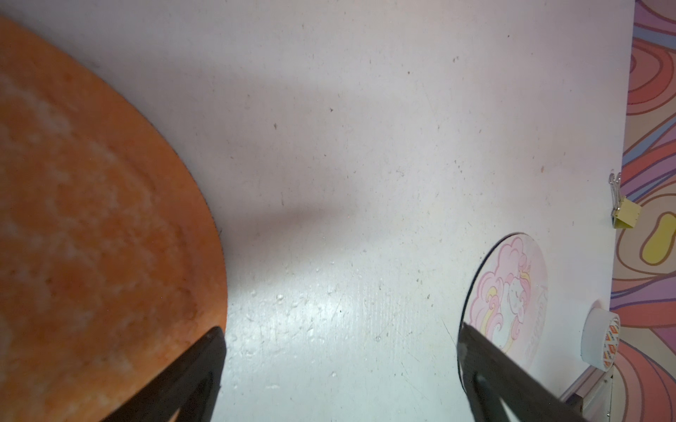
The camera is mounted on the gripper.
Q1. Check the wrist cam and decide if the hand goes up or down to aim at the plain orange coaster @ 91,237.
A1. up

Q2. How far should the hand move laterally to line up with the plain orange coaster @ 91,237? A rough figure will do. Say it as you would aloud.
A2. left nine centimetres

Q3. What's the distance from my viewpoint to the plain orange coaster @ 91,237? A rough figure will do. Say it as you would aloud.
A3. nine centimetres

